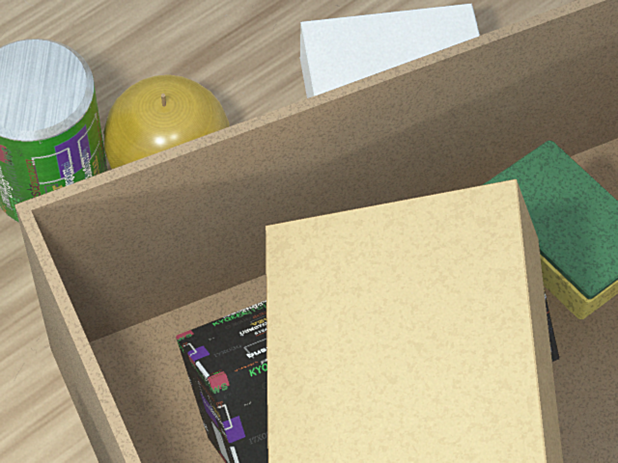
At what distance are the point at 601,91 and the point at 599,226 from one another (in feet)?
0.349

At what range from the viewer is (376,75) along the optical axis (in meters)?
0.957

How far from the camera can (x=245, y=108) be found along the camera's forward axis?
1.150m

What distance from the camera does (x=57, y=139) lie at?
1.014 m

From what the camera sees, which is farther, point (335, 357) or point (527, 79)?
point (527, 79)

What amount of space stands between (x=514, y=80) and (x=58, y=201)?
0.283 m

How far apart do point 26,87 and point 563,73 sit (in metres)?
0.319

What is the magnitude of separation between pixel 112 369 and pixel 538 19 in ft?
1.078

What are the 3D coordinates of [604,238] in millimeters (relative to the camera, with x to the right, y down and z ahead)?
(172, 4, 1006)

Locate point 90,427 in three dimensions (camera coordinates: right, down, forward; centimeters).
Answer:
(-12.4, 11.1, 98.1)

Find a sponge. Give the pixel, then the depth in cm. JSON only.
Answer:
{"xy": [570, 227], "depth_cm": 100.9}

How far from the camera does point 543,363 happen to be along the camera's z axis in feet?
2.952

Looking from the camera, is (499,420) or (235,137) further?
(235,137)

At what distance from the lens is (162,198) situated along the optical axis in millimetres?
956

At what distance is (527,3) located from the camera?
1199 millimetres

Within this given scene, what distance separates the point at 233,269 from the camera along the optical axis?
1059 mm

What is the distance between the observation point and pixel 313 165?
3.273ft
